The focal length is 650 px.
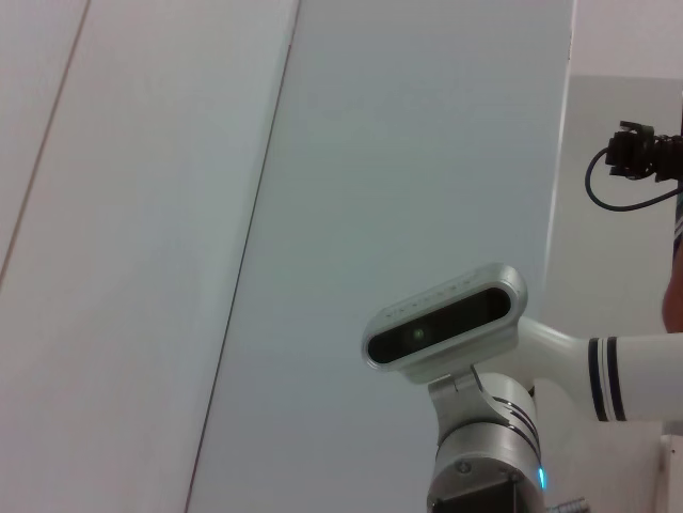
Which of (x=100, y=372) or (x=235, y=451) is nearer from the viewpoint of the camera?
(x=100, y=372)

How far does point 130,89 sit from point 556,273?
1524mm

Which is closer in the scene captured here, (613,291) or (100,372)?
(100,372)

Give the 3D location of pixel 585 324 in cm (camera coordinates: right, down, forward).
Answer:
(69.9, 18.0, 182.5)

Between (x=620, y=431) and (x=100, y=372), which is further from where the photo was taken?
(x=620, y=431)

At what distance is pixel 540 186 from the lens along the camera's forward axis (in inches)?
32.97

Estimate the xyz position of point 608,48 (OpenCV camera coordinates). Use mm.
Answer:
(842, -649, 2017)

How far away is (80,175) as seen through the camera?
0.57 metres

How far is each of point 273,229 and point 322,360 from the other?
0.646 ft

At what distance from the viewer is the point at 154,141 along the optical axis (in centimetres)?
66.6

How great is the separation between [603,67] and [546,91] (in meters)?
1.30

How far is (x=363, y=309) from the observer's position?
2.743 ft

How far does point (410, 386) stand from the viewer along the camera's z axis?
2.611 feet

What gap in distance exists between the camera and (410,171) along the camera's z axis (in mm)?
877

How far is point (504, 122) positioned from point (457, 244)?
181 mm

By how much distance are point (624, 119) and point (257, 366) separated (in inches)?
61.49

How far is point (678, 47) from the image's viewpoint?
6.478ft

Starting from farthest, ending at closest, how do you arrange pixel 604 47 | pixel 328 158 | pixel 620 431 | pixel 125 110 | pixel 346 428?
pixel 604 47
pixel 620 431
pixel 328 158
pixel 346 428
pixel 125 110

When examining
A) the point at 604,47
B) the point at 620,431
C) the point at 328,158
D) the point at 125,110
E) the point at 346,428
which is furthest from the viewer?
the point at 604,47

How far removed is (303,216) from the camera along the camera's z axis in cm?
89.3

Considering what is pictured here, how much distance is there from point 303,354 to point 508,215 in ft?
1.04

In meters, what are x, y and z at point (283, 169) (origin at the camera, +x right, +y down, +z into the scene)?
(-0.073, -0.128, 0.920)

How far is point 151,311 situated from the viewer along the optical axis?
0.69 metres
